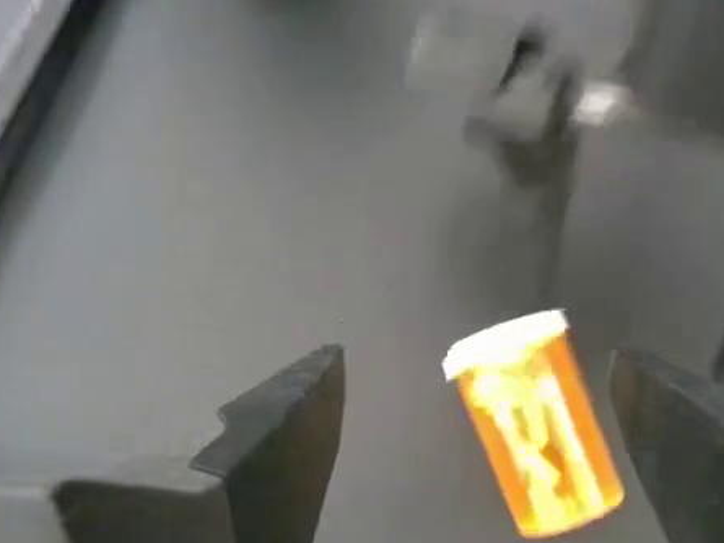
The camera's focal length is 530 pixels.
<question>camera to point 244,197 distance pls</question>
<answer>27 cm</answer>
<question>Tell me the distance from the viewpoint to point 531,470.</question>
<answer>17 cm</answer>
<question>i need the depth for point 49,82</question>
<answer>31 cm</answer>
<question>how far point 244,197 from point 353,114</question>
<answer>7 cm</answer>
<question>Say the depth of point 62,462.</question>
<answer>24 cm</answer>
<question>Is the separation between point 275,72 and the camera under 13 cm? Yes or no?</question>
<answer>No</answer>
